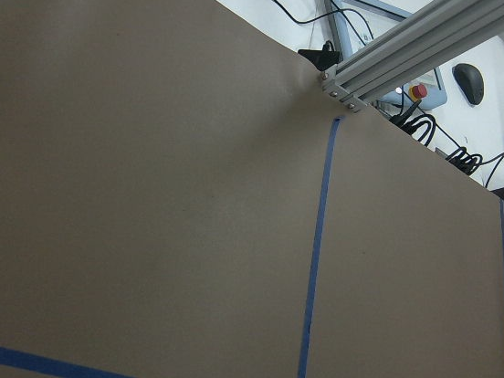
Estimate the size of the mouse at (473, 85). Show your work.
True size ~ 10.0 cm
Opposite edges: (460, 63), (481, 98)
Size in the image = sqrt((481 - 460)**2 + (98 - 63)**2) = 41 px
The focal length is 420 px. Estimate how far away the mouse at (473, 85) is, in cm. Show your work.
Depth = focal length * true size / size in the image = 420 * 10.0 / 41 = 102.4 cm
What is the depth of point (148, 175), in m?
0.383
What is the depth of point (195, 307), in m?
0.371
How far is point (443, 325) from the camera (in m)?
0.556
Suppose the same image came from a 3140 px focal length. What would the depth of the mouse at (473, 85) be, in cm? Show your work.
Depth = focal length * true size / size in the image = 3140 * 10.0 / 41 = 765.9 cm
